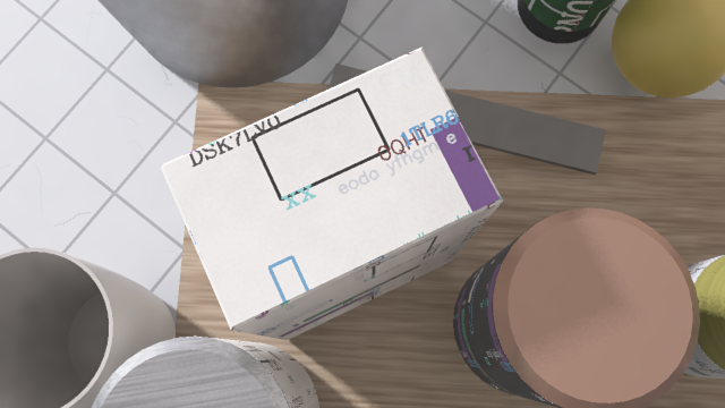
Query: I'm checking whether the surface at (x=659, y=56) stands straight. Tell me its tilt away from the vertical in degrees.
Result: 38°.
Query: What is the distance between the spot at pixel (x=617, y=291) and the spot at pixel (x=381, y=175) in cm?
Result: 8.5 cm.
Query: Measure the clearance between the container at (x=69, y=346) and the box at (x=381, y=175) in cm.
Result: 4.2 cm.
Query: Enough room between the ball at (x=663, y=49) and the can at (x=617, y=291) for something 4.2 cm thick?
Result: Yes.
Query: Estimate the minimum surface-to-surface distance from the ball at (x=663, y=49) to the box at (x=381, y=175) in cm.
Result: 11.2 cm.
